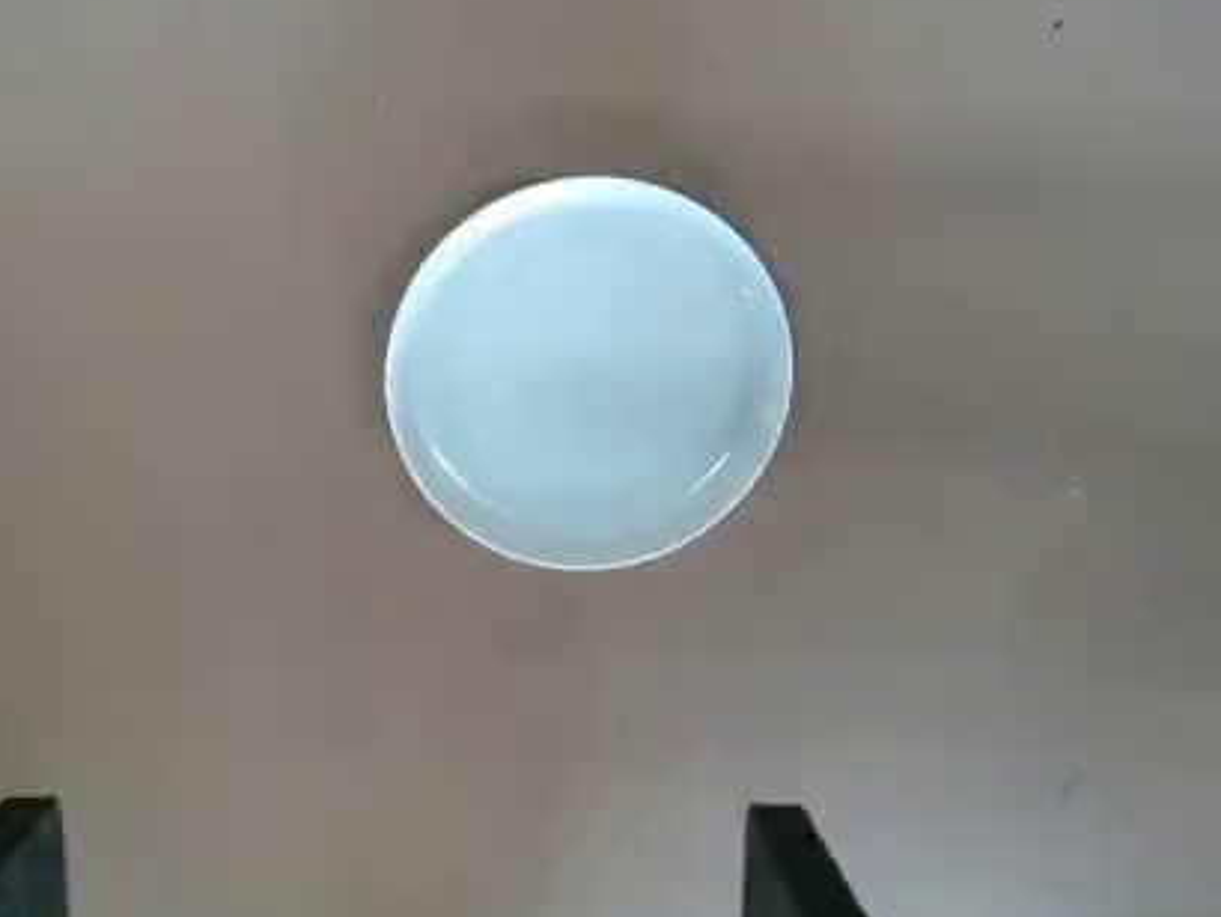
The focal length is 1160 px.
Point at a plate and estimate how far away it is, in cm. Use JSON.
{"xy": [591, 340], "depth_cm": 53.7}
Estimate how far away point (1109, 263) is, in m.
0.536
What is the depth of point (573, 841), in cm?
63.6
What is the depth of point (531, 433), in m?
0.553
